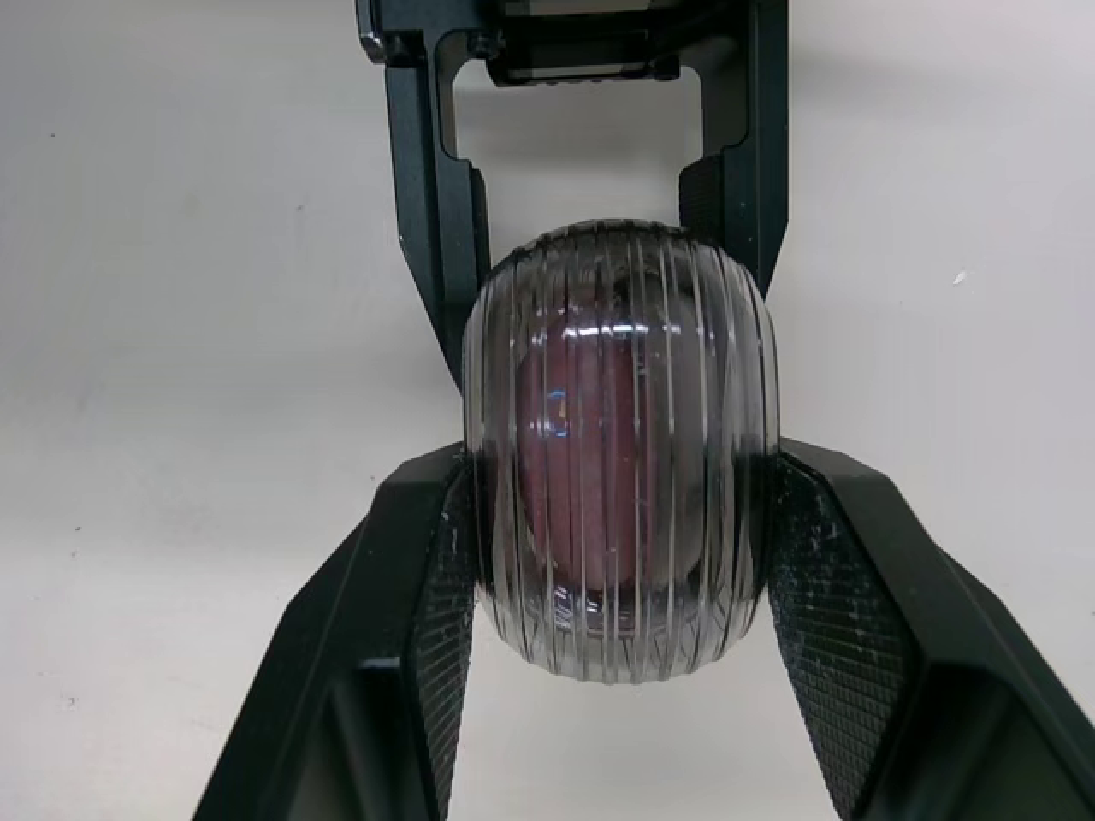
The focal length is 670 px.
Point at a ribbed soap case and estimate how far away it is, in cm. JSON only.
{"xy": [621, 448], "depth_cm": 8.0}
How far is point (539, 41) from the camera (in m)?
0.122
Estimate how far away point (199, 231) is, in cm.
17.4
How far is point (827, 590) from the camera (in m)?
0.073
